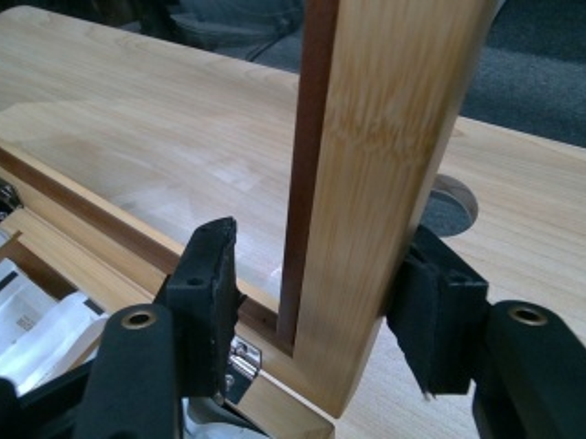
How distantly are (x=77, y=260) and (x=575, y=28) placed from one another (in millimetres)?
1850

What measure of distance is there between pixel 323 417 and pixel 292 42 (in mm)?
1632

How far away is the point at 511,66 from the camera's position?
137.1cm

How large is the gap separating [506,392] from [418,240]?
0.106 ft

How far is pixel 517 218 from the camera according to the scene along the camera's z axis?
0.239 metres

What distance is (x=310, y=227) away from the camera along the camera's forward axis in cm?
7.0

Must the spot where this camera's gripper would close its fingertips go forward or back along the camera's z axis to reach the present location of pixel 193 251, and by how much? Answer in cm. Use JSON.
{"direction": "back", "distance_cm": 2.9}

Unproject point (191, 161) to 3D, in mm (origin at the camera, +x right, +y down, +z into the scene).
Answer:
(-75, -42, 289)

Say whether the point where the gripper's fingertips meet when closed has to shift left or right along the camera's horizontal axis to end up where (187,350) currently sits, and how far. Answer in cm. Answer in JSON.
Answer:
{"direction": "left", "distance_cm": 2.3}

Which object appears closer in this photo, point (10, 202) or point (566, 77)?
point (10, 202)

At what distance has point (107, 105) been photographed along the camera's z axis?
339 millimetres

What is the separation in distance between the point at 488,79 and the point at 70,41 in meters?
1.312

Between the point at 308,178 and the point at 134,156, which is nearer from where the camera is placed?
the point at 308,178

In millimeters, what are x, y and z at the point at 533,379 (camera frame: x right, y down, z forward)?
(32, 21, 54)

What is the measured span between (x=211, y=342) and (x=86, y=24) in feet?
1.578

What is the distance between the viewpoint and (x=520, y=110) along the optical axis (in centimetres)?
124.3

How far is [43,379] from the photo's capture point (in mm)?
159

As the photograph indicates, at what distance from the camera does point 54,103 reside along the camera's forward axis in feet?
1.138

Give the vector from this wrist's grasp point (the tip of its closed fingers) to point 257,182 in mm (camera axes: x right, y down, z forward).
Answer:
(-28, -32, 159)

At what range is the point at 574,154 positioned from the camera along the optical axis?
0.868ft

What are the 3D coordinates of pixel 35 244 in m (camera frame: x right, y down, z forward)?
(-0.108, 0.010, 0.161)

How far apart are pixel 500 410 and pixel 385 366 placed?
13.6 centimetres

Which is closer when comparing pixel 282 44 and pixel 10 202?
pixel 10 202

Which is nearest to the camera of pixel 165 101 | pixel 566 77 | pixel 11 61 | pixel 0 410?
pixel 0 410

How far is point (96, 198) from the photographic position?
15.2cm

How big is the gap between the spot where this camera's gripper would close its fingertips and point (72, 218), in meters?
0.100

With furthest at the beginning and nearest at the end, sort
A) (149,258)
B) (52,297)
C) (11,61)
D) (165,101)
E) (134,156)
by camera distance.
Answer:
(11,61)
(165,101)
(134,156)
(52,297)
(149,258)
